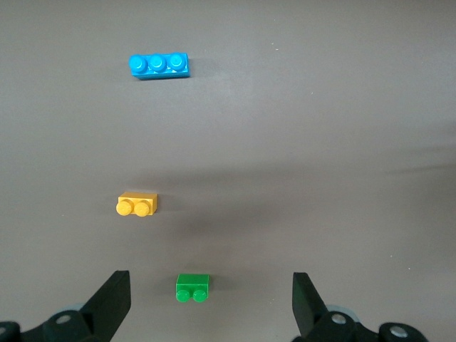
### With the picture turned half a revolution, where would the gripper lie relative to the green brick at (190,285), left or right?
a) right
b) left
b) left

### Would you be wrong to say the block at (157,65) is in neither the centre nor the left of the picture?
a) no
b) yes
b) yes

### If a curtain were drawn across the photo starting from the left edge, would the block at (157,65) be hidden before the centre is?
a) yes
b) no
a) yes

